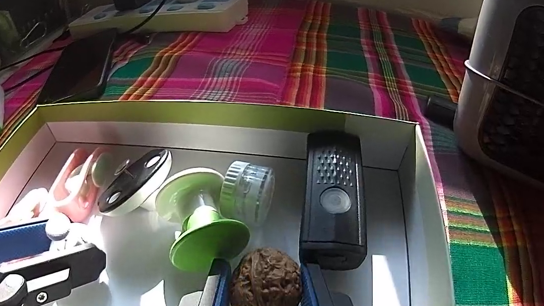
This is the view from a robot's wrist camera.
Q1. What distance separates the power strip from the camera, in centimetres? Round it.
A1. 29

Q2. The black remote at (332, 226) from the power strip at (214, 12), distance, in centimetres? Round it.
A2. 27

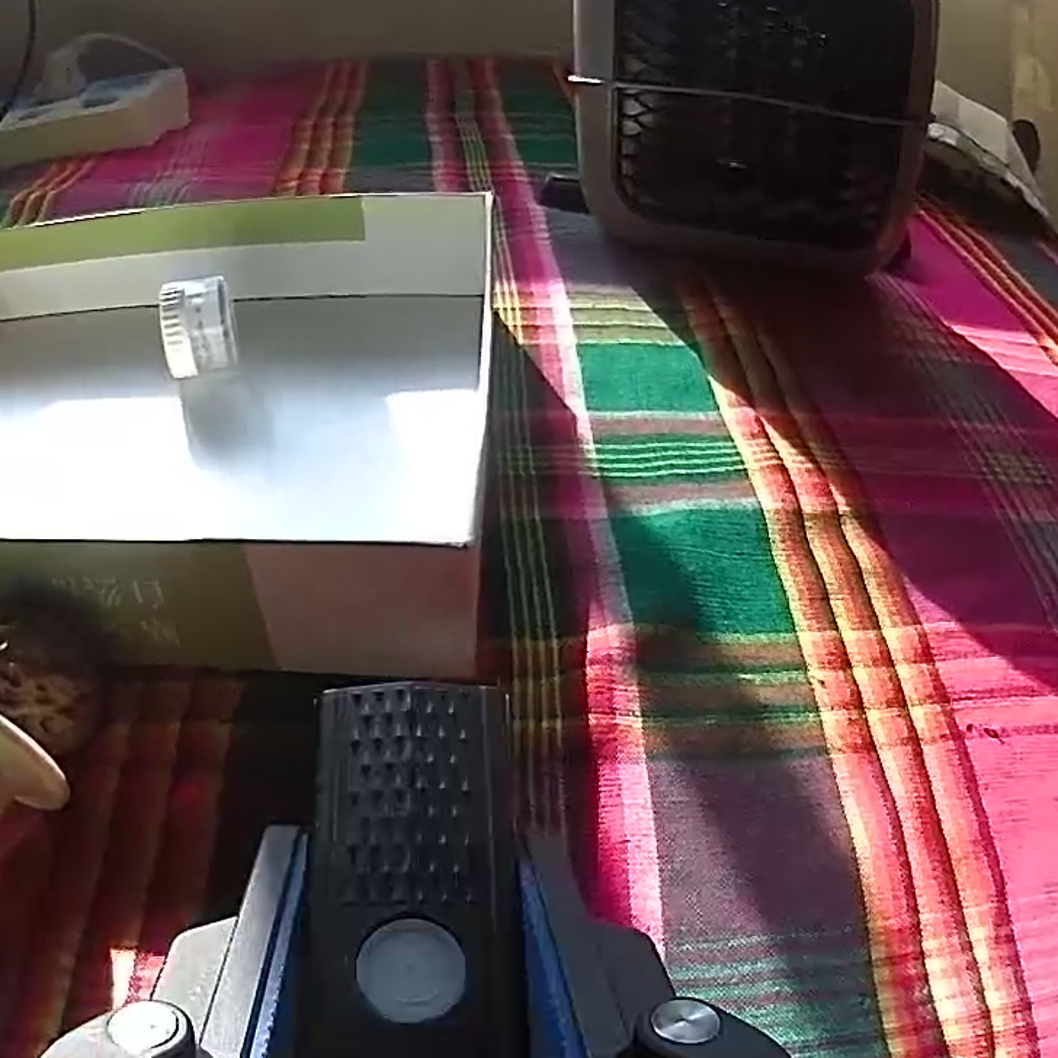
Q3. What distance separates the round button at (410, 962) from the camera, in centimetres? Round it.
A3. 10

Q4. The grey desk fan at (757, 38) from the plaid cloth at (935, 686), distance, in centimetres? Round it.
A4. 20

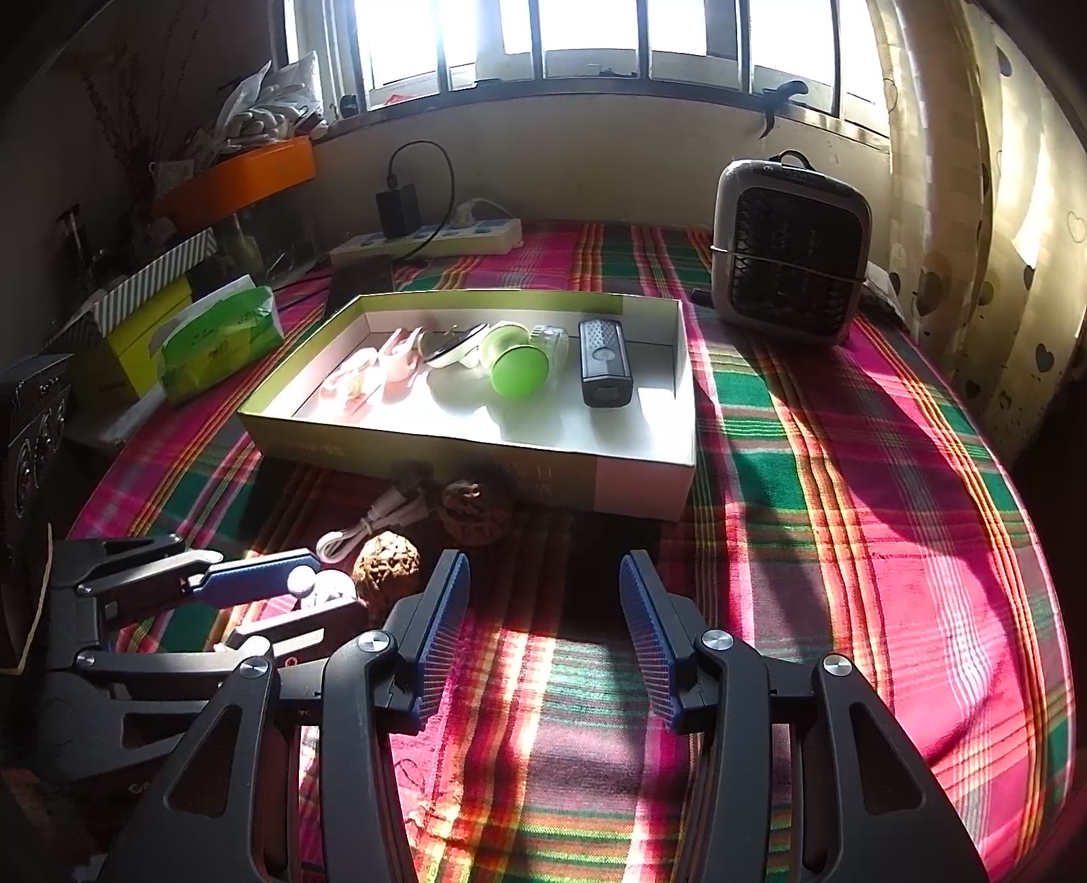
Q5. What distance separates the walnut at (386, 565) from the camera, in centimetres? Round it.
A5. 14

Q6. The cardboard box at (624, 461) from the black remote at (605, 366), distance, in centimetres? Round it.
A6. 8

